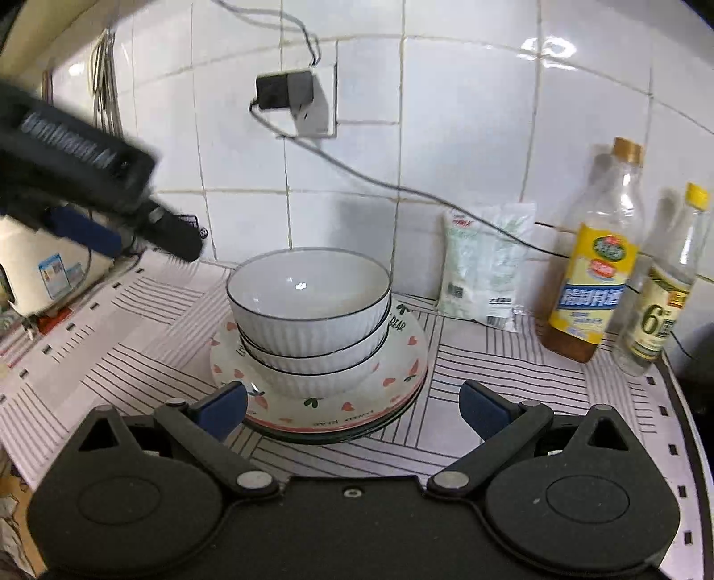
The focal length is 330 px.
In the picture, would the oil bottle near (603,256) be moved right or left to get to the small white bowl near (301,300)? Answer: left
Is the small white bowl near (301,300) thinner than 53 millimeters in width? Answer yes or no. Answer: no
